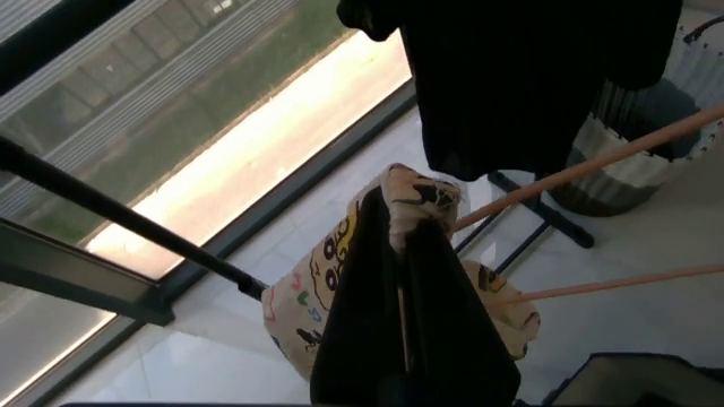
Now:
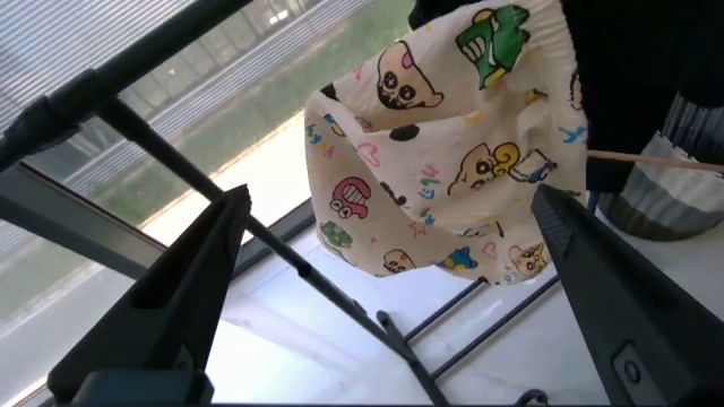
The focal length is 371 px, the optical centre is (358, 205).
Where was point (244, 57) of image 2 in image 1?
[189, 49]
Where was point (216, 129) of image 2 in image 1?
[164, 126]
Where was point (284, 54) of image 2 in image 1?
[231, 46]
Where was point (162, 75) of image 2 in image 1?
[98, 72]
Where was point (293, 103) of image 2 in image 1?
[245, 96]
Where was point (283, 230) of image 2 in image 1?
[244, 225]
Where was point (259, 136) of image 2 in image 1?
[211, 131]
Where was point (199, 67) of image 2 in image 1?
[140, 62]
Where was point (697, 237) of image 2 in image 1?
[635, 211]
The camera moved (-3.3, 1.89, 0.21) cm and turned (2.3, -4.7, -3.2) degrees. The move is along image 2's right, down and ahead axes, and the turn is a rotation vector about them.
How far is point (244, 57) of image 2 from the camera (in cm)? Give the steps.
Match in image 1: (189, 49)
Lens distortion: small
Without the rotation = (189, 49) rotated by (-2.3, 4.7, 3.2) degrees = (235, 63)
Parallax in x = 235 - 244 = -9 px, too small to triangulate
Estimated depth: about 107.4 cm
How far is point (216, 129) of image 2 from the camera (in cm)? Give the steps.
Match in image 1: (164, 126)
Lens distortion: small
Without the rotation = (164, 126) rotated by (-2.3, 4.7, 3.2) degrees = (207, 135)
Parallax in x = 207 - 216 = -9 px, too small to triangulate
Estimated depth: about 118.1 cm
